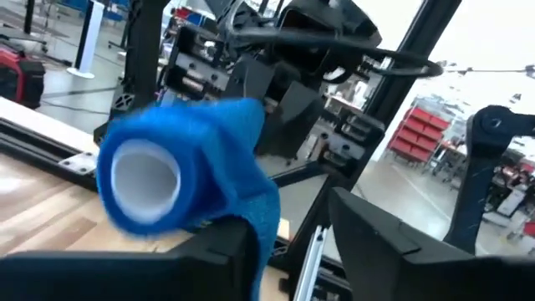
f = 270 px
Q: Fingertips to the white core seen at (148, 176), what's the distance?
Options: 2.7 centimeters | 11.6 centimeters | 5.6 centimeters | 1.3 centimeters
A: 5.6 centimeters
